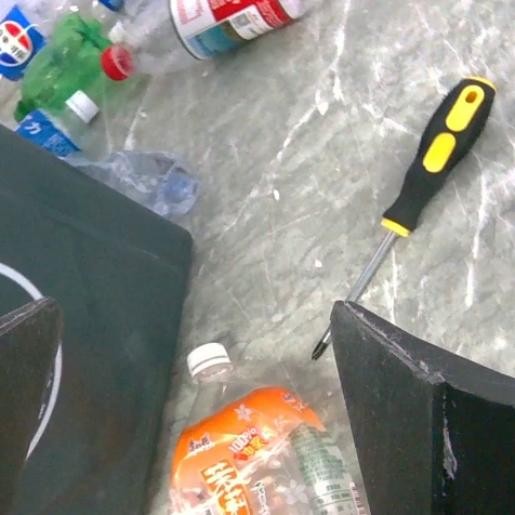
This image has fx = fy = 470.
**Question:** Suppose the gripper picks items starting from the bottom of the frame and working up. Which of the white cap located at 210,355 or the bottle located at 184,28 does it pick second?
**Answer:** the bottle

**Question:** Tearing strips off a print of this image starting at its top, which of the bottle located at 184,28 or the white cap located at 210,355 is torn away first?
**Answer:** the bottle

